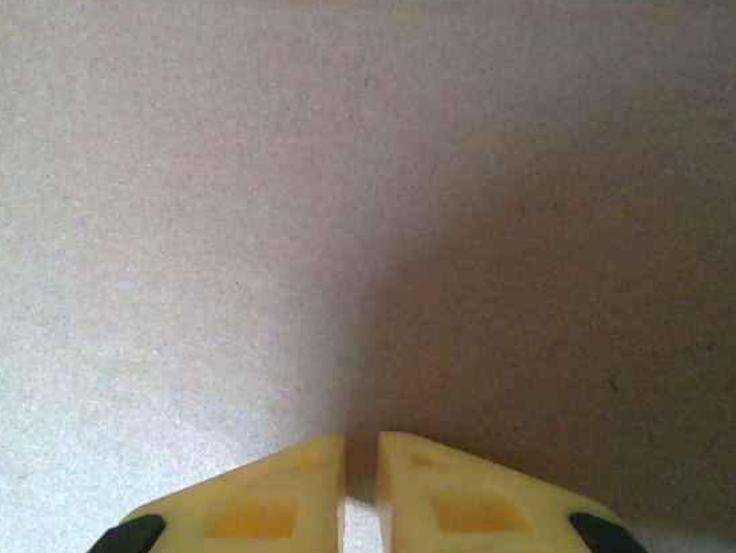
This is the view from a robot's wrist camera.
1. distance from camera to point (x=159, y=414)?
Around 10.6 centimetres
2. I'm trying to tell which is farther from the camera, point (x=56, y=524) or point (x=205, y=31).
Point (x=56, y=524)
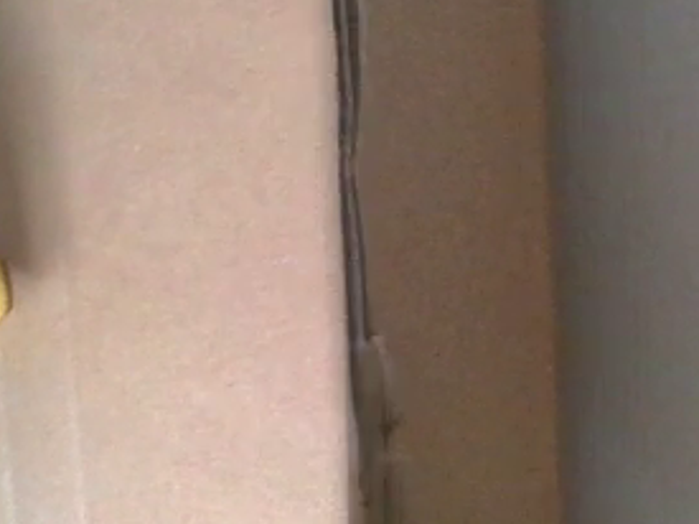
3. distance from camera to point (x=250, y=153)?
Around 16.3 centimetres
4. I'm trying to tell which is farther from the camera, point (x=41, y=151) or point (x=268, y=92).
Point (x=41, y=151)
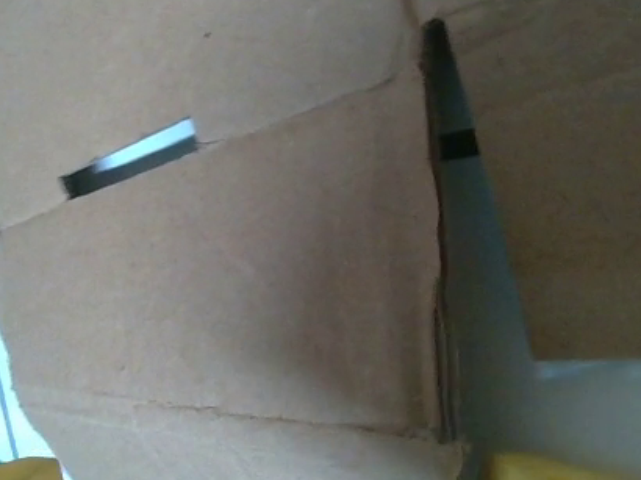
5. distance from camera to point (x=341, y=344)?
Around 10.9 centimetres
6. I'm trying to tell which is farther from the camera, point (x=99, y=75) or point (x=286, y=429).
Point (x=99, y=75)
